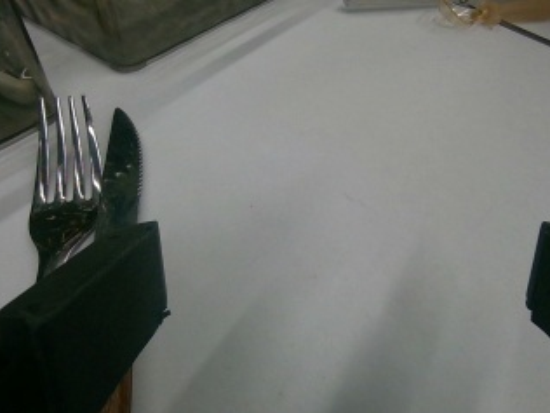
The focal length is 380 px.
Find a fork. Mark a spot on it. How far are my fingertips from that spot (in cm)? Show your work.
Where the fingertips would meet: at (343, 234), depth ≈ 11.4 cm
Fork: at (63, 213), depth ≈ 13.9 cm
Forward = object depth - fingertip depth = 13.9 - 11.4 = 2.5 cm
Right of the fingertips ≈ -10.2 cm
Down from the fingertips ≈ -0.6 cm
Distance = √(forward² + right² + down²) = √(2.5² + (-10.2)² + (-0.6)²) = 10.5 cm
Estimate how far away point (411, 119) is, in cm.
21.0
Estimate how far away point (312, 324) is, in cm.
13.1
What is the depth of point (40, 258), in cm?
12.7
